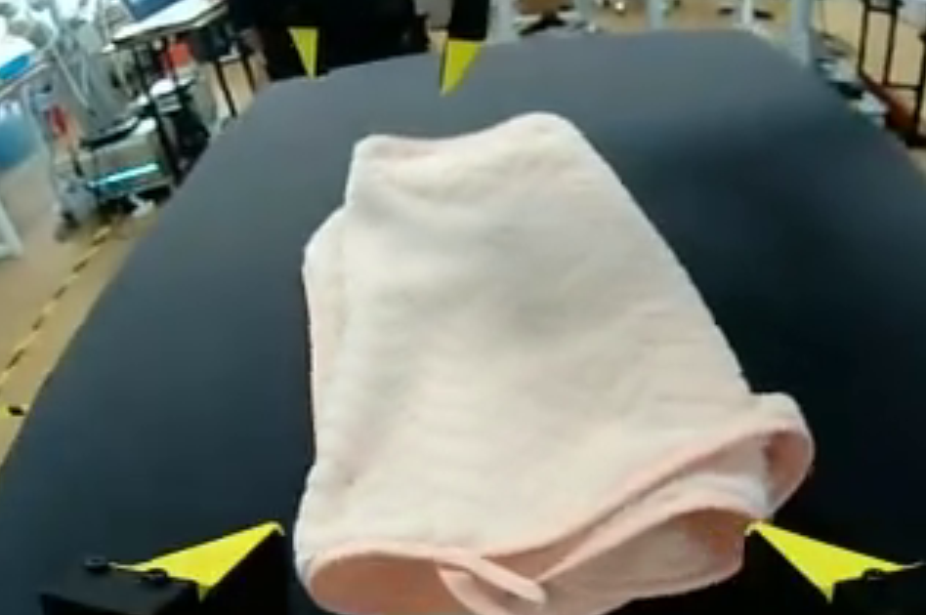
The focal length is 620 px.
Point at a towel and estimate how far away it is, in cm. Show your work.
Pixel: (523, 370)
Edges: (312, 411), (733, 351)
Span in pixels = sqrt((733 - 312)**2 + (411 - 351)**2) = 425 px
Real span ~ 17.7 cm
Distance = focal length * real span / span in pixels = 620 * 17.7 / 425 = 25.8 cm
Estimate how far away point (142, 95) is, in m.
2.401
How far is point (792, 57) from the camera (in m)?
0.643
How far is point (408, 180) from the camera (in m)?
0.395
